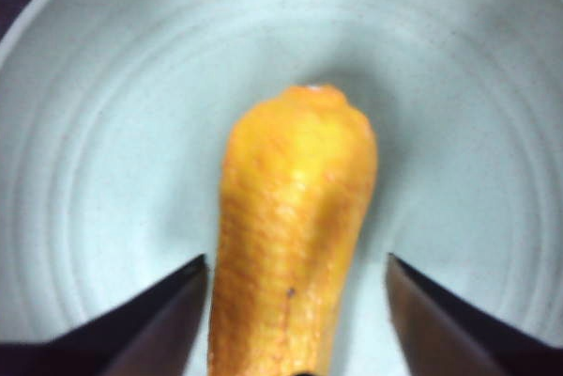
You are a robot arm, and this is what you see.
Would the plate near 83,147 appear on the right or left if this photo were shown mirrored? right
To put the plate near 83,147 dead centre, is aiming the camera a bit more to the right the correct fix? no
